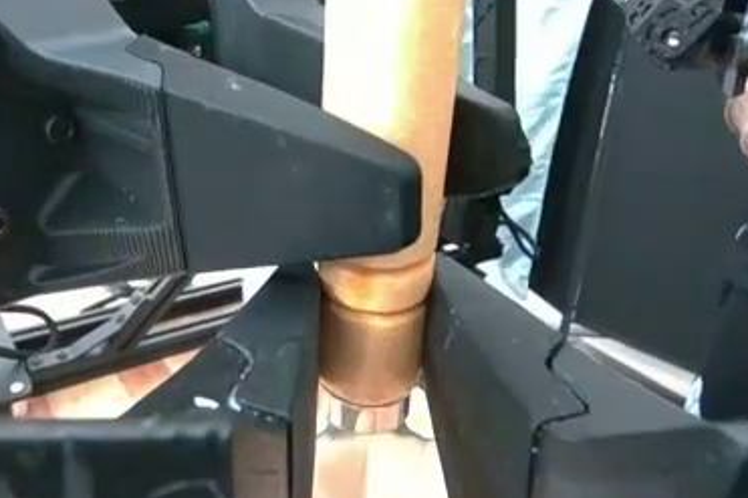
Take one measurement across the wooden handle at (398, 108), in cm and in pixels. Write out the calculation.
Physical size ≈ 1.7 cm
Edge pixels: (324, 101), (450, 113)
Size in the image = √((450 - 324)² + (113 - 101)²) = 127 px
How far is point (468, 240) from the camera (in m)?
0.82
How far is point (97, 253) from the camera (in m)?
0.11
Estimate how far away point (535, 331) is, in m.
0.08
